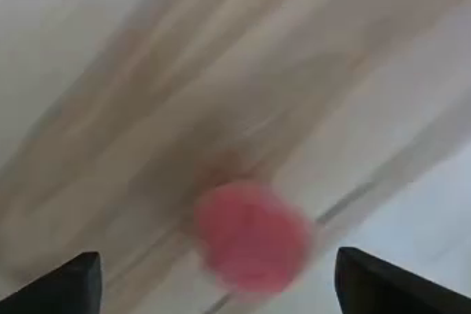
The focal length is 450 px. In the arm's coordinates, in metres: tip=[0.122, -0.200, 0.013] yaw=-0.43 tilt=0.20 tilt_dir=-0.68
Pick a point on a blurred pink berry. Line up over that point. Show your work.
Blurred pink berry: pixel (251, 235)
Going straight down, the gripper lands at: (204, 244)
Offset right in the picture ≈ 0.012 m
Offset up in the picture ≈ 0.005 m
Picture right, in the arm's axes = (cos(yaw), sin(yaw)) = (cos(-0.43), sin(-0.43)) = (0.909, -0.417)
Picture up, in the arm's axes = (-sin(yaw), cos(yaw)) = (0.417, 0.909)
Move = offset right * picture right + offset up * picture up = 0.012 * (0.909, -0.417) + 0.005 * (0.417, 0.909) = (0.013, 0.000) m
Target = tip + move = (0.122, -0.200) + (0.013, 0.000) = (0.135, -0.200) m
Distance to move = sqrt(0.013^2 + 0.000^2) = 0.013 m
Lined up before the move (within 0.02 m)? 0.013 < 0.02, so yes
